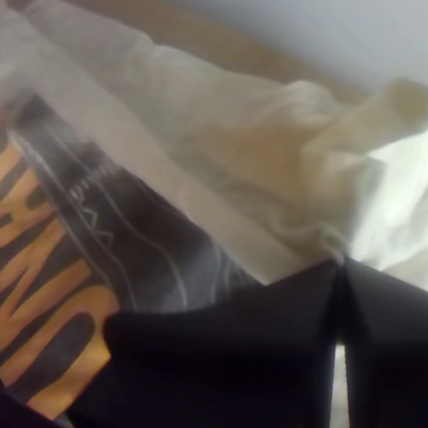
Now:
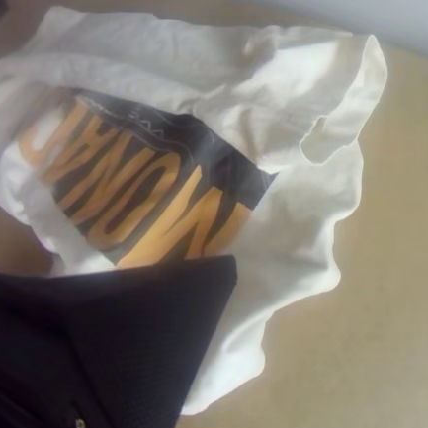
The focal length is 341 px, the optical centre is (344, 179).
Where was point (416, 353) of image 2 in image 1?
out of view
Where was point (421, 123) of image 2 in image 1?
out of view
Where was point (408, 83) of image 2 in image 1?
out of view
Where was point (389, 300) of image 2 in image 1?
out of view
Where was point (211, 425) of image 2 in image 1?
out of view
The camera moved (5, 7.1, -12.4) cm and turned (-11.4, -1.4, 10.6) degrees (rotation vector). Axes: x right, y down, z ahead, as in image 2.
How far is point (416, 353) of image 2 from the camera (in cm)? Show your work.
In image 1: out of view, so can't triangulate
Estimated depth ~ 23.8 cm
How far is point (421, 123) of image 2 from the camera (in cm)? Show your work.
In image 1: out of view, so can't triangulate
Estimated depth ~ 35.7 cm
